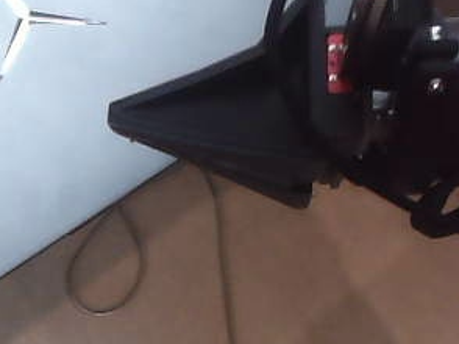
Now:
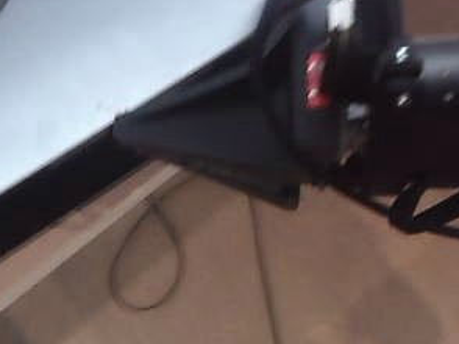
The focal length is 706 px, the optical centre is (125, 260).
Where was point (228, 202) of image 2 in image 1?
[196, 207]
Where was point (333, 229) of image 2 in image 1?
[297, 242]
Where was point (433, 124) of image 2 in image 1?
moved
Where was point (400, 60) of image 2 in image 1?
moved
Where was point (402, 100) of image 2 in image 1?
moved
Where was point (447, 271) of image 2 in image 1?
[406, 293]
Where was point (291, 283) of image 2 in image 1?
[251, 295]
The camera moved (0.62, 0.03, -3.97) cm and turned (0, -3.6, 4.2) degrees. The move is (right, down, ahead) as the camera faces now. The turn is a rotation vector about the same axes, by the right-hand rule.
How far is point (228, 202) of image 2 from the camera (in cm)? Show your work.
Match in image 1: (196, 207)
Lens distortion: small
With the camera's turn undone = (196, 207) rotated by (0, 3.6, -4.2) degrees = (237, 200)
Parallax in x = 237 - 228 = 9 px, too small to triangulate
Estimated depth ~ 121.1 cm
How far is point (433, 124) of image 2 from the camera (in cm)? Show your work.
Match in image 1: it moved, so can't triangulate
Estimated depth ~ 26.0 cm
